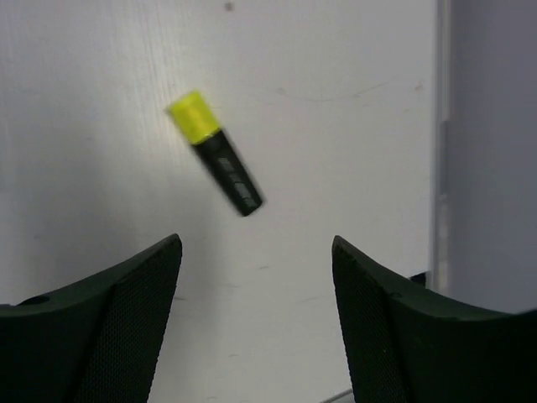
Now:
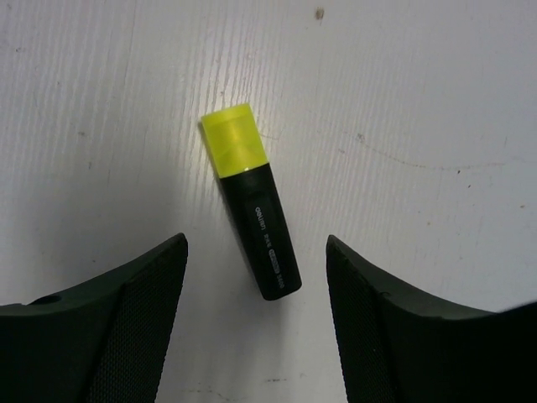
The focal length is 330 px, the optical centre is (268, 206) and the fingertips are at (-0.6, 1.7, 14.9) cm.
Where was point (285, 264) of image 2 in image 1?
[253, 190]
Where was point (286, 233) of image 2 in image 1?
[248, 169]
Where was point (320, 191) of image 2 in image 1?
[261, 135]
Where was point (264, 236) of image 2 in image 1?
[230, 175]
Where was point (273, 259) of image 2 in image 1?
[239, 188]
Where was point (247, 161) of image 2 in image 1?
[206, 129]
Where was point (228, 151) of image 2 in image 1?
[192, 126]
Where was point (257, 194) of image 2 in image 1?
[219, 148]
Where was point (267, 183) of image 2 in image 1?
[224, 140]
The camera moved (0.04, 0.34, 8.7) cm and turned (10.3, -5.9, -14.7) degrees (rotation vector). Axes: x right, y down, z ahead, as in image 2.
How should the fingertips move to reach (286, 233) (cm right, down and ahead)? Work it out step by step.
Match in image 1: (248, 169)
Lens distortion: small
Corrected for the turn = (248, 169) rotated by (-10.3, 5.9, 14.7) degrees = (284, 228)
Disparity in y = 228 - 233 = -5 px, too small to triangulate
Depth by eye ~ 17.5 cm
Right of the camera = (x - centre x) * depth / focal length = (286 - 268) * 17.5 / 330 = 1.0 cm
Down from the camera = (y - centre y) * depth / focal length = (233 - 206) * 17.5 / 330 = 1.4 cm
From the fingertips = (right, down, depth) - fingertips = (1.0, 1.4, 17.5) - (-0.6, 1.7, 14.9) = (1.6, -0.3, 2.6) cm
Between the fingers? no
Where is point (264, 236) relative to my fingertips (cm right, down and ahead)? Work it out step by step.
Match in image 1: (230, 175)
Lens distortion: small
Corrected for the turn = (230, 175) rotated by (-10.3, 5.9, 14.7) degrees = (265, 230)
Disparity in y = 230 - 236 = -6 px, too small to triangulate
Depth by eye ~ 16.9 cm
Right of the camera = (x - centre x) * depth / focal length = (264 - 268) * 16.9 / 330 = -0.2 cm
Down from the camera = (y - centre y) * depth / focal length = (236 - 206) * 16.9 / 330 = 1.5 cm
From the fingertips = (right, down, depth) - fingertips = (-0.2, 1.5, 16.9) - (-0.6, 1.7, 14.9) = (0.4, -0.2, 2.0) cm
Between the fingers? maybe
